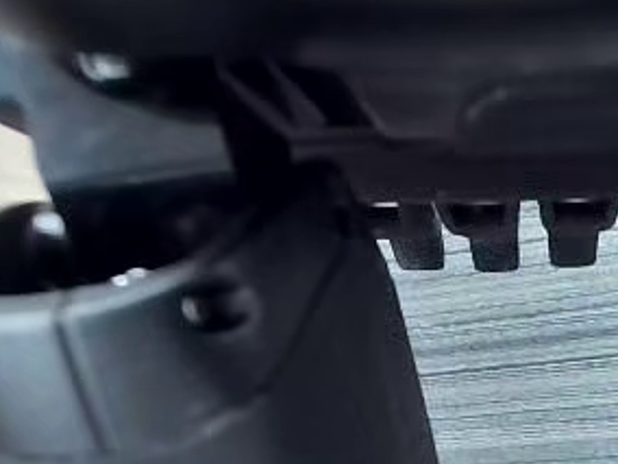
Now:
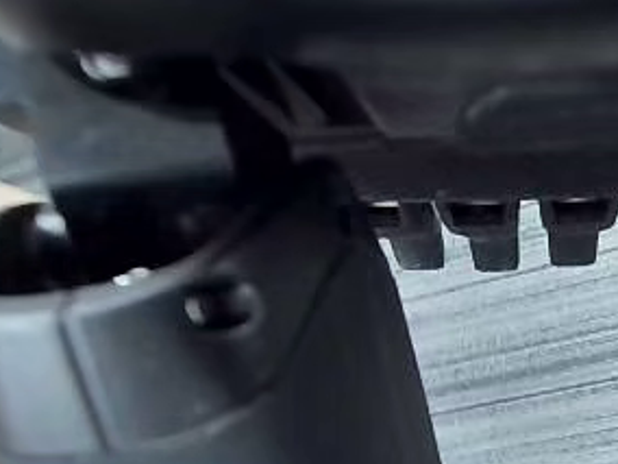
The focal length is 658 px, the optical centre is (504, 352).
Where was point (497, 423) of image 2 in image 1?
[501, 388]
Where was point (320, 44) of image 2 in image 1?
on the gripper
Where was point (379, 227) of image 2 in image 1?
on the gripper
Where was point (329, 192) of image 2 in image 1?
on the gripper
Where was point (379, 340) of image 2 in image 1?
on the gripper
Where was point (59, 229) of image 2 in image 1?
on the gripper
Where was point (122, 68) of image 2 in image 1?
on the gripper
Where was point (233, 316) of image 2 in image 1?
on the gripper
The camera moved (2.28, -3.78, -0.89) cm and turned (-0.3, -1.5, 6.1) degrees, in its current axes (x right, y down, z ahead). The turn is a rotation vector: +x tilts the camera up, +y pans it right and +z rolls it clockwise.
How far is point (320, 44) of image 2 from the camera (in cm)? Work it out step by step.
Same point in image 1: it moves with the camera, so can't triangulate
Depth ≈ 4.8 cm
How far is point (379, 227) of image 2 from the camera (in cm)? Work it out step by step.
Same point in image 1: it moves with the camera, so can't triangulate
Depth ≈ 9.2 cm
